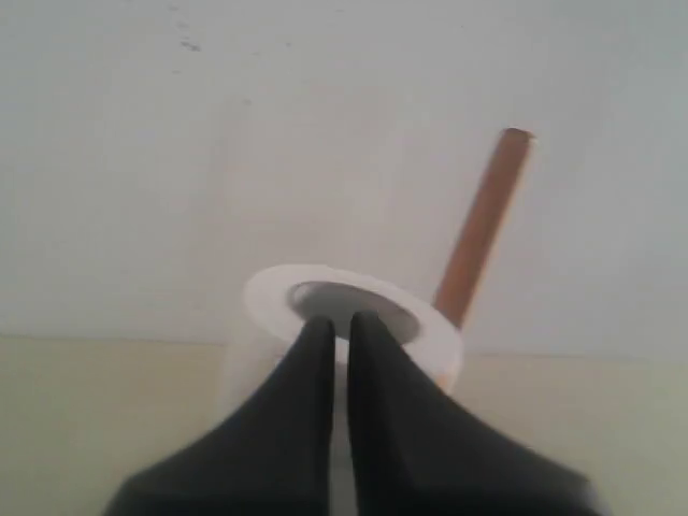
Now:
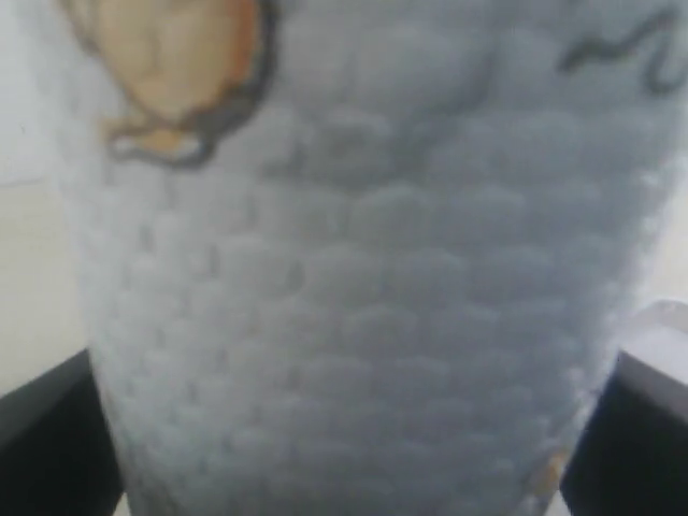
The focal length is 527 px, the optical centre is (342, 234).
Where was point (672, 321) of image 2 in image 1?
out of view
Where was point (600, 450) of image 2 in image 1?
on the gripper
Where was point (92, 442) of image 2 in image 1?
on the gripper
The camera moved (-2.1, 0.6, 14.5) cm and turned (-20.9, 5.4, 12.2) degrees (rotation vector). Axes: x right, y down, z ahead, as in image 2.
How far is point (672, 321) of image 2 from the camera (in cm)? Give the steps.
Same point in image 1: out of view, so can't triangulate
Depth ≈ 35.0 cm
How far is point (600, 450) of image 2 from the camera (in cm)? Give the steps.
Same point in image 1: it moves with the camera, so can't triangulate
Depth ≈ 7.8 cm
